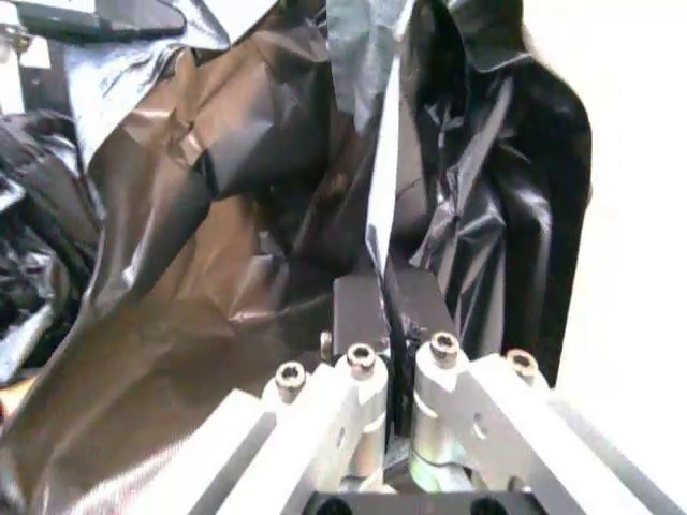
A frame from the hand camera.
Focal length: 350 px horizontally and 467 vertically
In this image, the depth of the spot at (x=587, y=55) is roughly 29.6 centimeters.
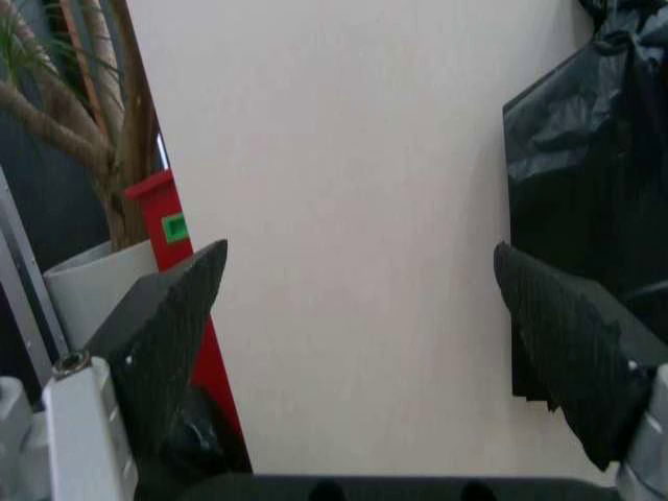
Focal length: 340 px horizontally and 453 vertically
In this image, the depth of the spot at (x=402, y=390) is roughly 54.0 centimeters.
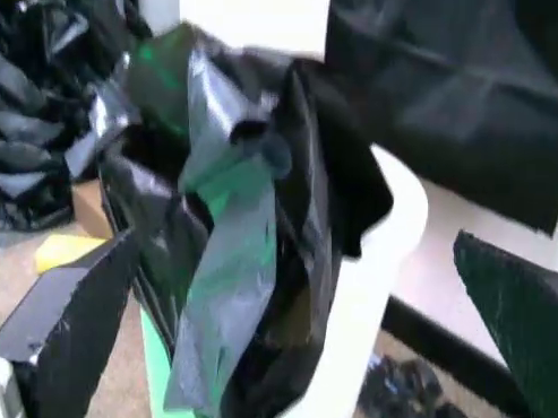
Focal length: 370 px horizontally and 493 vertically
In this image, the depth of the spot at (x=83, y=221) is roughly 71.9 centimeters.
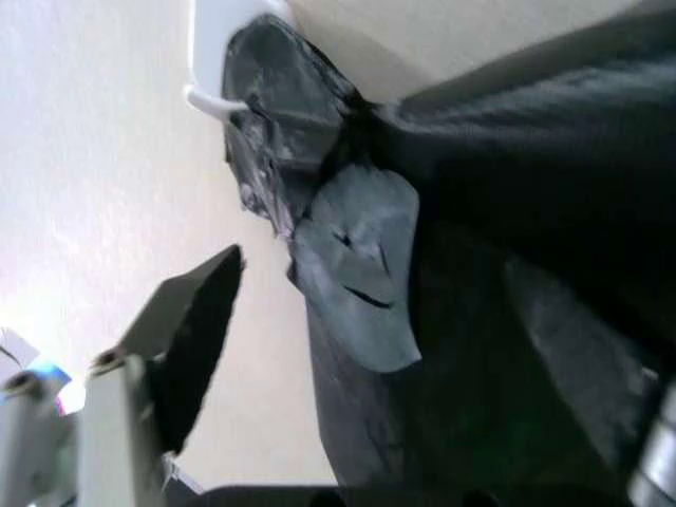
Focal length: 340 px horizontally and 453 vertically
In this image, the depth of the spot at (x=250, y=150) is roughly 14.6 centimeters.
